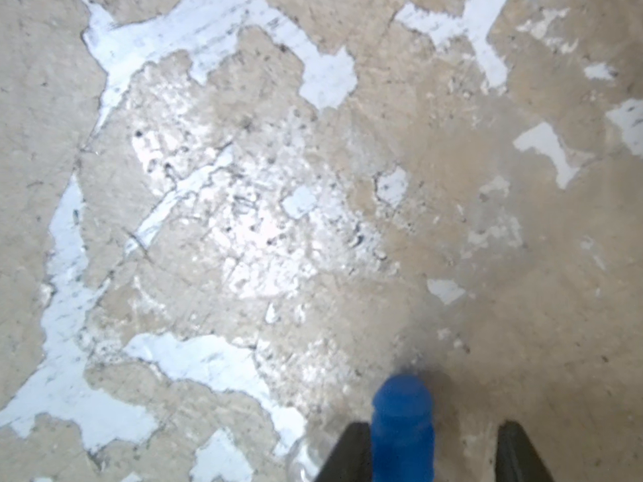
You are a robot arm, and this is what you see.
Q: In this photo, does the spot at pixel (33, 302) lie less than 20 cm from the point the shot was taken from? Yes or no?
A: yes
Q: Estimate the camera's range to the blue stopper @ (401, 437).
A: 10.0 cm
Q: How much distance separates the camera from the spot at pixel (336, 300)?
A: 11.1 cm
Q: Would you say the spot at pixel (422, 318) sits under 16 cm away from the camera? Yes or no?
A: yes
